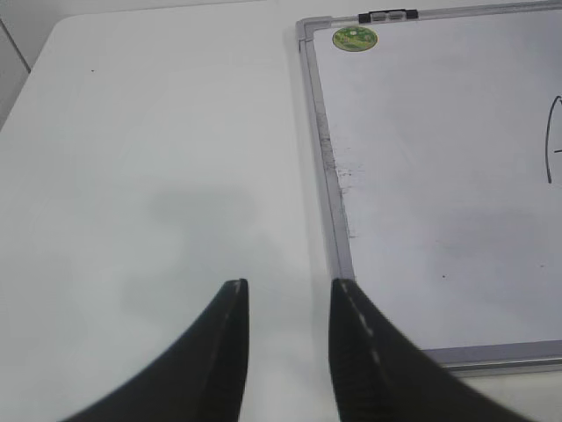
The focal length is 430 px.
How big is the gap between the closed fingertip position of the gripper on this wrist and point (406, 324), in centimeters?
21.5

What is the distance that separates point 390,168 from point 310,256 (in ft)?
0.386

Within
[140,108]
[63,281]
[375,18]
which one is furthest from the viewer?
[375,18]

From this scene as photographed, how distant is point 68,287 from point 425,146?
336mm

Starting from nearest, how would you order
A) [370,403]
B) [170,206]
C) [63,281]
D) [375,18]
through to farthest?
[370,403], [63,281], [170,206], [375,18]

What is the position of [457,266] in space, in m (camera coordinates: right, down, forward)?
(0.136, 0.054, 0.334)

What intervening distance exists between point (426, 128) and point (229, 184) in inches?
7.88

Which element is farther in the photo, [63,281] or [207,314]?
[63,281]

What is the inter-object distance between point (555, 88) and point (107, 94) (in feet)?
1.592

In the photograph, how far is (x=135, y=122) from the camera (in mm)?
466

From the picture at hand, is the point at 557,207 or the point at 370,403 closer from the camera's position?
the point at 370,403

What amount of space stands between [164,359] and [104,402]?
15mm

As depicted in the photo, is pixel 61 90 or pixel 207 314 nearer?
pixel 207 314

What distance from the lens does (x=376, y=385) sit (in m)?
0.072

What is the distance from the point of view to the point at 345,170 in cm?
40.1

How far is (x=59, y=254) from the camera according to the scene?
1.206 feet

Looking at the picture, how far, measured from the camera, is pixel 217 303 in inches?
3.94

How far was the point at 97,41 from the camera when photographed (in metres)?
0.569

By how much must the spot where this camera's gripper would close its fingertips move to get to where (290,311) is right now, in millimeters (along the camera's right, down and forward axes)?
(4, 51, 203)

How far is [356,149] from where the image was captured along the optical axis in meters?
0.417

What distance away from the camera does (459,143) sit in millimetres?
412

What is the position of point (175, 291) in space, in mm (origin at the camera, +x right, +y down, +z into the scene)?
(-83, 74, 339)

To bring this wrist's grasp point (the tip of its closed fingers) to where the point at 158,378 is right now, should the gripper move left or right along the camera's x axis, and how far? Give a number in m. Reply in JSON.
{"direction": "left", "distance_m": 0.023}

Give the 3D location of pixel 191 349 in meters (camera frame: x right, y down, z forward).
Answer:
(-0.017, 0.029, 0.081)

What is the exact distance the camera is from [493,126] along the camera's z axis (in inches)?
16.68

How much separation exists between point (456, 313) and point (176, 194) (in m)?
0.254

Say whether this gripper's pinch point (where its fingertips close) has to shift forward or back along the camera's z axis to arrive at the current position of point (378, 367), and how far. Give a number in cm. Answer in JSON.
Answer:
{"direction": "back", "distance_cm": 4.4}
